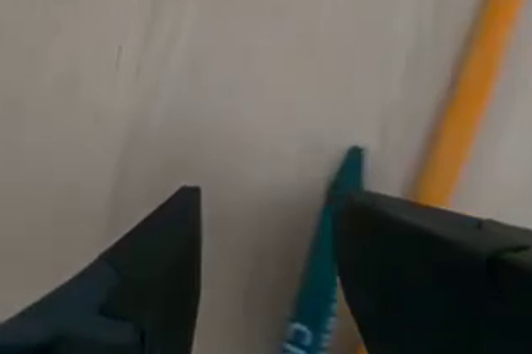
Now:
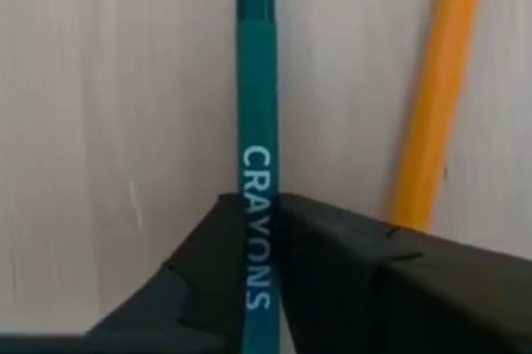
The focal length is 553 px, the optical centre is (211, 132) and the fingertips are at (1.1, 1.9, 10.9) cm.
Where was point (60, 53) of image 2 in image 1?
[106, 133]
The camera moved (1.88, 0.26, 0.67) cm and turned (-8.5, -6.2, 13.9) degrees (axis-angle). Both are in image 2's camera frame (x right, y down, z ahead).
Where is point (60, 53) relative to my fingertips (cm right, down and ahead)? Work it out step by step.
Match in image 1: (106, 133)
Lens distortion: small
Without the rotation = (106, 133) rotated by (8.5, 6.2, -13.9) degrees = (159, 70)
Parallax in x = 159 - 60 = 99 px
Pixels from centre = 159 - 211 = -52 px
Depth = (focal length × move right - pixels from centre × move ahead) / parallax = (553 × 1.88 - (-52) × 0.67) / 99 = (1039.64 - (-34.84)) / 99 = 1074.48 / 99 = 10.9 cm
Right of the camera = (x - centre x) × depth / focal length = (60 - 211) × 10.9 / 553 = -3.0 cm
Down from the camera = (y - centre y) × depth / focal length = (53 - 132) × 10.9 / 553 = -1.6 cm
Offset = (right, down, depth) - fingertips = (-3.0, -1.6, 10.9) - (1.1, 1.9, 10.9) = (-4.1, -3.5, 0.0) cm
Is that point where the fingertips would close? no
